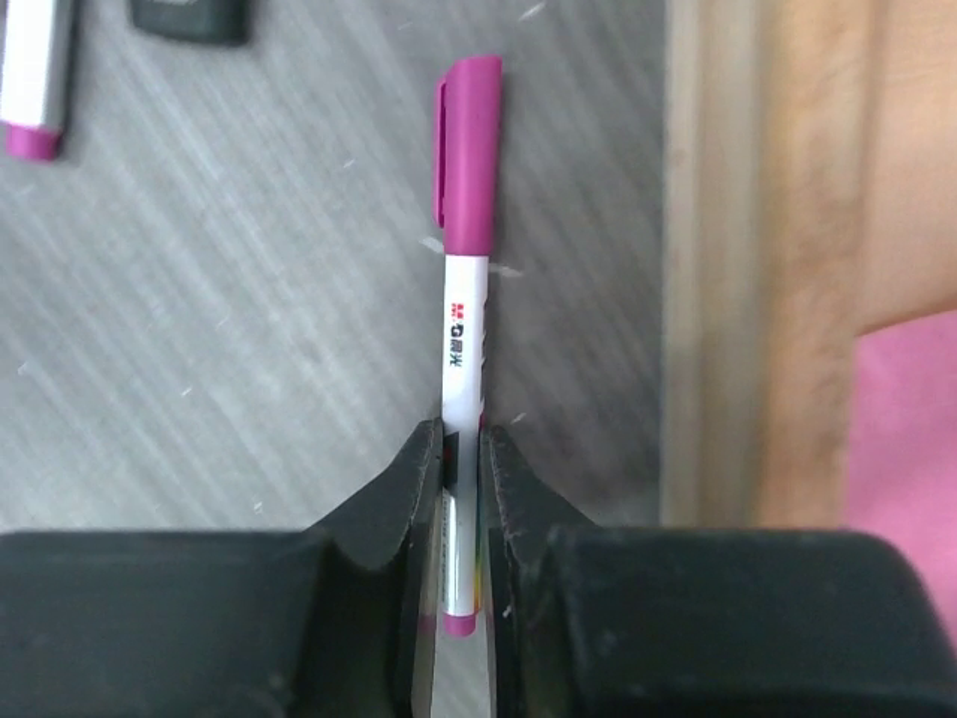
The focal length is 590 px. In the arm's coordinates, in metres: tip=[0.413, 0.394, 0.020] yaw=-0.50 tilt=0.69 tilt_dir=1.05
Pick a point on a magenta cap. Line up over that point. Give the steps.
Magenta cap: pixel (470, 89)
Where the gripper would land: (461, 433)
Error right in the image: about 0.002 m
Error up in the image: about 0.078 m
Image right, in the arm's axes = (cos(yaw), sin(yaw)) = (cos(-0.50), sin(-0.50)) = (0.878, -0.479)
Image up, in the arm's axes = (-sin(yaw), cos(yaw)) = (0.479, 0.878)
Move = error right * image right + error up * image up = 0.002 * (0.878, -0.479) + 0.078 * (0.479, 0.878) = (0.039, 0.068) m
Target = tip + move = (0.413, 0.394) + (0.039, 0.068) = (0.452, 0.462) m
Length of the move = sqrt(0.039^2 + 0.068^2) = 0.078 m
Lined up already (within 0.02 m)? 0.078 >= 0.02, so no
